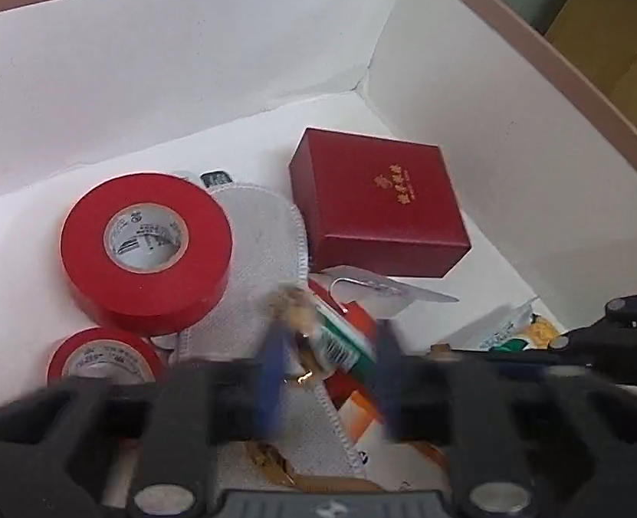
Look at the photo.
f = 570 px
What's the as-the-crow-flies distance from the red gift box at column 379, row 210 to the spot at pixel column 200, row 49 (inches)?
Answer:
4.5
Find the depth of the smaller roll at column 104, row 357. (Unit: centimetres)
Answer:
20.7
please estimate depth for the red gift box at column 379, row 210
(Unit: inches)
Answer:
10.7
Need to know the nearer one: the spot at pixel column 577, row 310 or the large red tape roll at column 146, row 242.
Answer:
large red tape roll at column 146, row 242
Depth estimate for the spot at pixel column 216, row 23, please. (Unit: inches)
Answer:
9.6
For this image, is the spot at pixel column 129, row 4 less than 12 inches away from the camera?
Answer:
Yes.
